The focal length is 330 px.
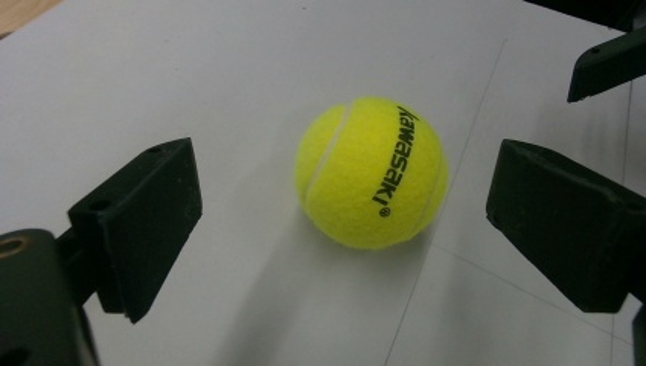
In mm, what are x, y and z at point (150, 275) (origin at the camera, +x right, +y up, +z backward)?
(-39, -21, -73)

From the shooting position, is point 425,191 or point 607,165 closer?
point 425,191

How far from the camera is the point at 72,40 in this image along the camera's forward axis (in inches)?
8.71

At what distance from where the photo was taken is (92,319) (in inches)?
5.58

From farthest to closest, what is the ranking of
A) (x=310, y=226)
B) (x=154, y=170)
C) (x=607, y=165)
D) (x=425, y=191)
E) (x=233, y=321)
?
1. (x=607, y=165)
2. (x=310, y=226)
3. (x=233, y=321)
4. (x=425, y=191)
5. (x=154, y=170)

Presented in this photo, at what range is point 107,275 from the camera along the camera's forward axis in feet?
0.211

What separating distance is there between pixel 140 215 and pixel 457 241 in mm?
153

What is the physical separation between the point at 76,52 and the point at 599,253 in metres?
0.282

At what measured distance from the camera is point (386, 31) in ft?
0.829

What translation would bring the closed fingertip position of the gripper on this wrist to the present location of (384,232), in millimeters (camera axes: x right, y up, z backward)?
(19, -24, -20)

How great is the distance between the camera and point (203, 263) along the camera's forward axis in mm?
158

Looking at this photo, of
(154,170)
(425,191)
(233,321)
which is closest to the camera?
(154,170)

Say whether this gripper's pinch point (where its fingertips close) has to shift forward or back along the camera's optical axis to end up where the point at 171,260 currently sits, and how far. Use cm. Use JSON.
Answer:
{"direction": "back", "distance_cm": 2.6}

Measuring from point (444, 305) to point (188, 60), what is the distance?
0.704ft

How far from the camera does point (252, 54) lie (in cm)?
22.9

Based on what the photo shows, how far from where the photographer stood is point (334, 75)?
8.87 inches

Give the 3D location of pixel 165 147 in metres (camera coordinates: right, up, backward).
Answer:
(-0.042, 0.010, -0.088)

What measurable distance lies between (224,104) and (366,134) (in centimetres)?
11.7

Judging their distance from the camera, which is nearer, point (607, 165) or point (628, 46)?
point (628, 46)

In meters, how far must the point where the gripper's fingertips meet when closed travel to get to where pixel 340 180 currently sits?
0.015

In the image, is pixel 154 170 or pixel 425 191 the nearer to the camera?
pixel 154 170

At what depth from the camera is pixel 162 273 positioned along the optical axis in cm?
7.8

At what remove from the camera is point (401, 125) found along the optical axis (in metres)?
0.125

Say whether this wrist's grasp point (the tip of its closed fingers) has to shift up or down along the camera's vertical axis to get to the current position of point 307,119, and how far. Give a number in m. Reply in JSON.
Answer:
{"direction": "up", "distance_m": 0.035}

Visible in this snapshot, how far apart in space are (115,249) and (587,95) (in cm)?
20.3

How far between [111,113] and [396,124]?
169mm

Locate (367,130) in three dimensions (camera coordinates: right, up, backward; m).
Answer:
(0.017, 0.020, -0.123)
